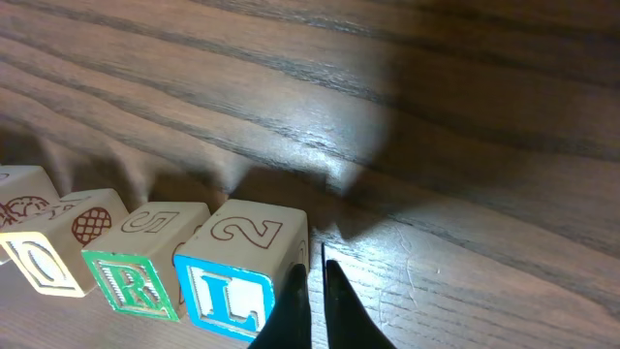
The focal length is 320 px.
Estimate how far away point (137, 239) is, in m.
0.099
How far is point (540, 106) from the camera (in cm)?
7.0
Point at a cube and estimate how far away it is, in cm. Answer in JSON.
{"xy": [235, 260], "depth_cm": 8.6}
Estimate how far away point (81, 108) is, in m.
0.114
